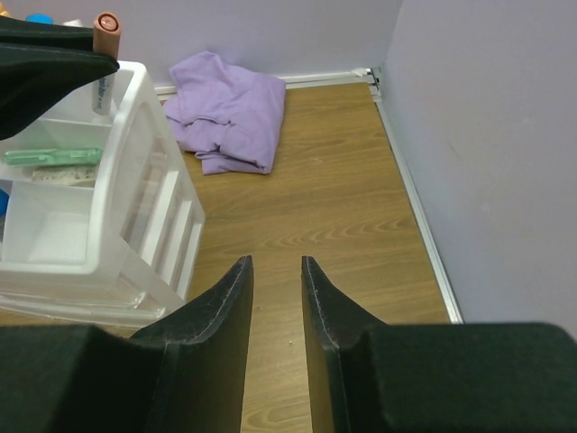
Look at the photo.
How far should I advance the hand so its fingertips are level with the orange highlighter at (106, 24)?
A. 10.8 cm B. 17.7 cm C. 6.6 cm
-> A
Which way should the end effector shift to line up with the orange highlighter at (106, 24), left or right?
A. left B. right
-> A
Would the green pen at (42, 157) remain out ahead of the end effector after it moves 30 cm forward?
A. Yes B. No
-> B
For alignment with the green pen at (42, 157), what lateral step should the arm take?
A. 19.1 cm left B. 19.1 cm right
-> A
